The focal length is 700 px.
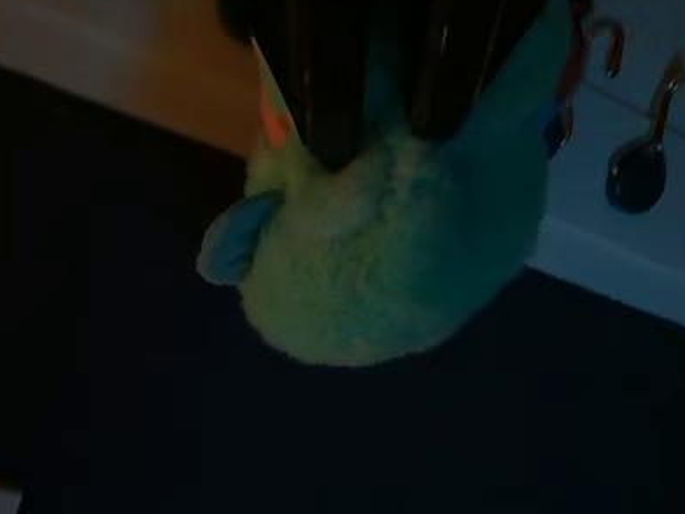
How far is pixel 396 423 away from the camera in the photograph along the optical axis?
203 millimetres

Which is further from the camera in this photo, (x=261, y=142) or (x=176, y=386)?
(x=176, y=386)

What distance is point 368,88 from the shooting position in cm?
9.2

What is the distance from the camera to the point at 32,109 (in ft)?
0.482

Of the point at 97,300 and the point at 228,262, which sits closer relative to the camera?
the point at 228,262

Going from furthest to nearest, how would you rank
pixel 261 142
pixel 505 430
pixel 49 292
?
pixel 505 430 > pixel 49 292 > pixel 261 142

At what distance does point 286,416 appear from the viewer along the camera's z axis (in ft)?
0.627

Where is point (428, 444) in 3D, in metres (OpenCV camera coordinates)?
(0.025, 0.056, 0.209)

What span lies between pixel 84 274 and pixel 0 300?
0.065 feet

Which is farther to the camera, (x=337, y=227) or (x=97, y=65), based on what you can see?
(x=97, y=65)

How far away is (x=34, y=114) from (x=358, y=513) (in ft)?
0.469

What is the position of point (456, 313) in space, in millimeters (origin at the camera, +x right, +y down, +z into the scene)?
(18, 9, 111)

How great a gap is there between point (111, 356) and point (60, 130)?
57mm

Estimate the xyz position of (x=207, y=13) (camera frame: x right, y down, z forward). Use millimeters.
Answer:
(-30, -54, 150)

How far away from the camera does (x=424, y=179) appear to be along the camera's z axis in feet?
0.305

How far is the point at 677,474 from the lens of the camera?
24.5 centimetres

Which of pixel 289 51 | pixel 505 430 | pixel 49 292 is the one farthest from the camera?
pixel 505 430

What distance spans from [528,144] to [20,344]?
0.411ft

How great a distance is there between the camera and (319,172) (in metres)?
0.099

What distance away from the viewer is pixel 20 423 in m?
0.168

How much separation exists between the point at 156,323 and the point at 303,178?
3.38 inches

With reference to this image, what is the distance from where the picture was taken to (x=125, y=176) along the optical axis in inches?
6.19

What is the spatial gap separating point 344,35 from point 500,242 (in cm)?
4.7
